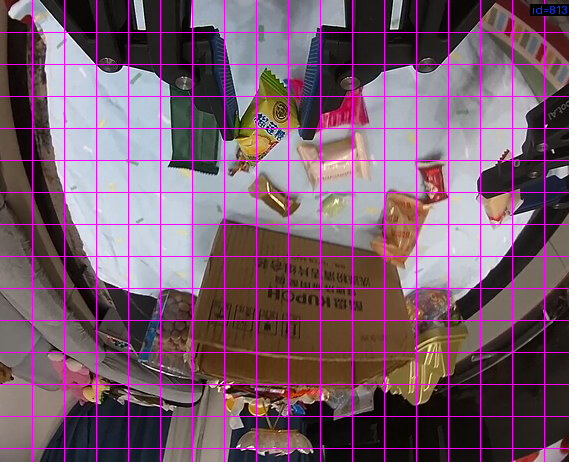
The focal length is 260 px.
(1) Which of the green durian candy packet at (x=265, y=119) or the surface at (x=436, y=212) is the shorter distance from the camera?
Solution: green durian candy packet at (x=265, y=119)
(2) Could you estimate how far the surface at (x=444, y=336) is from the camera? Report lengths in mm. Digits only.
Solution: 340
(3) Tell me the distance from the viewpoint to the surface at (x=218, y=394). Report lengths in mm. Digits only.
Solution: 2119
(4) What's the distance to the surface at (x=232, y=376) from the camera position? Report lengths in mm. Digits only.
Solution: 304
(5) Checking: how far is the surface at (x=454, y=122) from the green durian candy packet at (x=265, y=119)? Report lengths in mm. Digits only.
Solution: 217
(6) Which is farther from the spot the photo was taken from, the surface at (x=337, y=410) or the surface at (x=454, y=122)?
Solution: surface at (x=337, y=410)
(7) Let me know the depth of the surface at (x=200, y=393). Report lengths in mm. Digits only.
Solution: 1615
